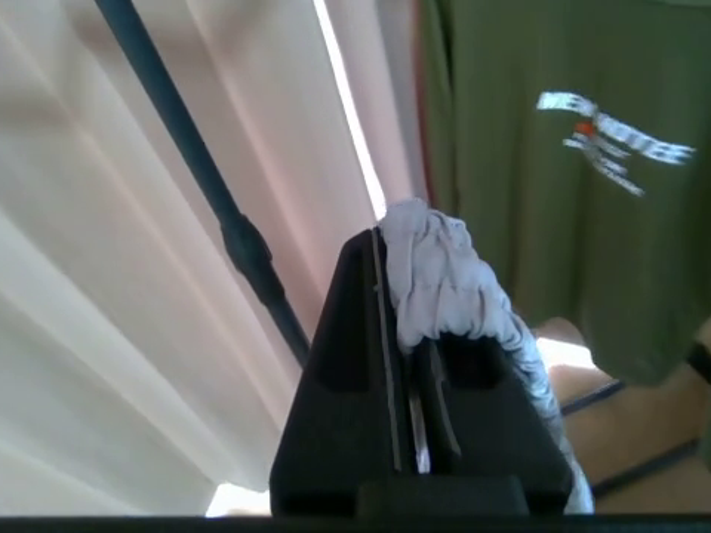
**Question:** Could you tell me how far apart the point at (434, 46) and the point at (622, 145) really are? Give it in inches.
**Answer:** 8.6 in

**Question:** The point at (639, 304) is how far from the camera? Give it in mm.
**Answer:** 551 mm

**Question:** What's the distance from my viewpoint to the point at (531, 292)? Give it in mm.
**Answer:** 689 mm

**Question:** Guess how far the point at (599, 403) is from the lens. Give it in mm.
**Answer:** 1064 mm

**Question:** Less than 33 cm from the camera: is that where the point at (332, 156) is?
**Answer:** no

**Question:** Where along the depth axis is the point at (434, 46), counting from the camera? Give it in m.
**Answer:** 0.516 m

